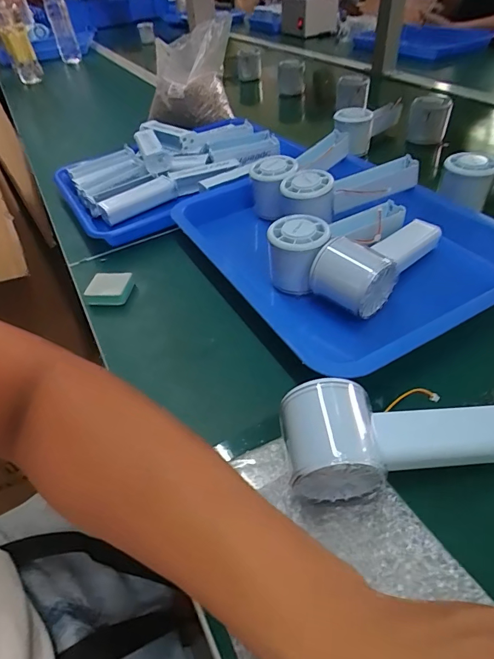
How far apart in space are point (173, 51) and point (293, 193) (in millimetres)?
505

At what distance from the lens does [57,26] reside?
4.512ft

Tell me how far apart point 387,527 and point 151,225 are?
1.366 feet

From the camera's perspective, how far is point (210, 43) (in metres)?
0.670

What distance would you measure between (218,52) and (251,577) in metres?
0.759

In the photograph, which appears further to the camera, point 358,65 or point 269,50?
point 269,50

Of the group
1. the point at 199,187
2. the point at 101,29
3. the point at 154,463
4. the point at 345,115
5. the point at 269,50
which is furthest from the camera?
the point at 101,29

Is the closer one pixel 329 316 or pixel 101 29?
pixel 329 316

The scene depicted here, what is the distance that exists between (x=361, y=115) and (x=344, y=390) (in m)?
0.511

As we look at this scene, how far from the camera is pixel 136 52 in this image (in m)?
1.774

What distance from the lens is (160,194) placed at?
1.806ft

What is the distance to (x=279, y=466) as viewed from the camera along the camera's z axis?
0.909 feet

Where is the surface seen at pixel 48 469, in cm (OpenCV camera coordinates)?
(-10.6, 7.5, 21.8)

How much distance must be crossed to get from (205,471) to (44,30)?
79.61 inches

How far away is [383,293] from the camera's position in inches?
14.18

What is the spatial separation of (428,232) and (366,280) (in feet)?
0.413

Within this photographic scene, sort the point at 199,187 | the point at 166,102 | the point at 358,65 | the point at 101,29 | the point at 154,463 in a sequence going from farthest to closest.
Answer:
1. the point at 101,29
2. the point at 358,65
3. the point at 166,102
4. the point at 199,187
5. the point at 154,463

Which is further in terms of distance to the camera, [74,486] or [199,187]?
[199,187]

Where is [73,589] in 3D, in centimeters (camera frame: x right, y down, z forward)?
(-14.3, 21.5, 33.8)

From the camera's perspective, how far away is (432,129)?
2.089 ft

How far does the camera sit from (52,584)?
0.334m

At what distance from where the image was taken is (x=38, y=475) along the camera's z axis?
222 millimetres

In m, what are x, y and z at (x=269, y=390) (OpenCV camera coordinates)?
(0.018, 0.048, 0.327)
